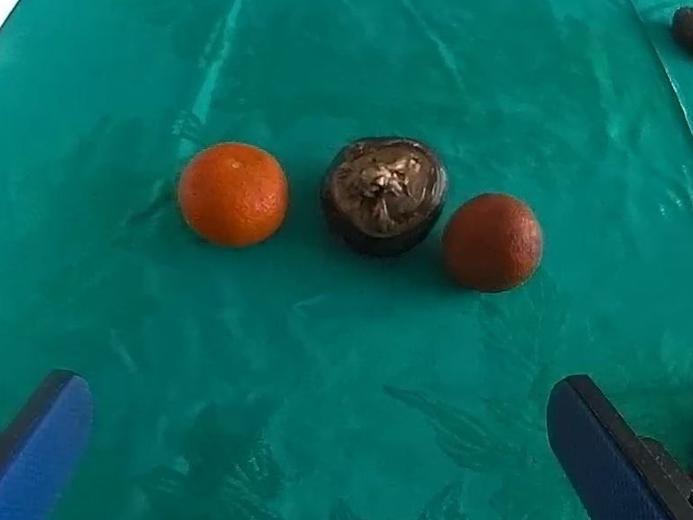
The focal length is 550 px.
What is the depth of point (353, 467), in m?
0.14
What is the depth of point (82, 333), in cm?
15.9
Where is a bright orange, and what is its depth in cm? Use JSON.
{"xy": [232, 190], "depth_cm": 16.4}
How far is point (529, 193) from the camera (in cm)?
20.2
